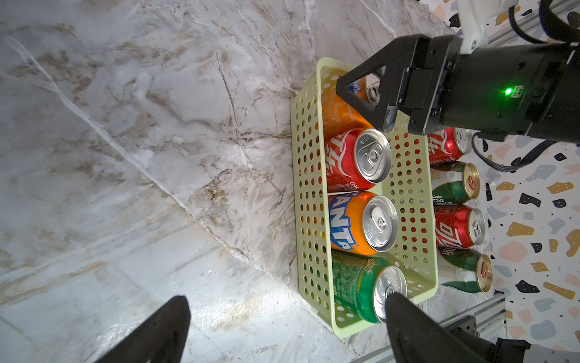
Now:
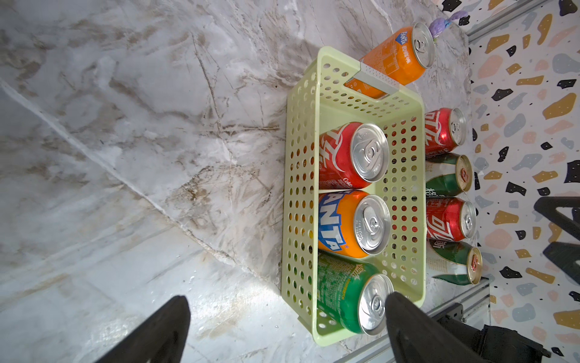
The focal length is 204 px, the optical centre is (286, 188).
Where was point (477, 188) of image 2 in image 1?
[489, 199]
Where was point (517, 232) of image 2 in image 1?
[533, 245]
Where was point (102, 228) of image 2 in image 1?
[133, 221]
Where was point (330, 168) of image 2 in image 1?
[337, 174]
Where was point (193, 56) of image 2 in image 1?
[217, 71]
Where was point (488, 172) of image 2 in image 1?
[500, 183]
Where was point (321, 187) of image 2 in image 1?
[329, 190]
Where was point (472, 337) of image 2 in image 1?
[486, 349]
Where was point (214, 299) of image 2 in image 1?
[228, 293]
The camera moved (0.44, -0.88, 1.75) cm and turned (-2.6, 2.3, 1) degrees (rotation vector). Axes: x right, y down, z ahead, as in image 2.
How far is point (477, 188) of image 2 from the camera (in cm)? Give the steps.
In image 1: (489, 199)
Lens distortion: small
With the camera's turn undone = (489, 199) rotated by (2.6, -2.3, -1) degrees = (473, 186)
Disparity in x = 473 - 477 = -4 px, too small to triangulate
Depth by eye ≈ 67.2 cm
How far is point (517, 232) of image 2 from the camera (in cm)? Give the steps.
In image 1: (533, 245)
Lens distortion: small
With the camera's turn undone = (533, 245) rotated by (2.6, -2.3, -1) degrees = (512, 229)
Disparity in x = 512 - 517 = -5 px, too small to triangulate
Depth by eye ≈ 59.9 cm
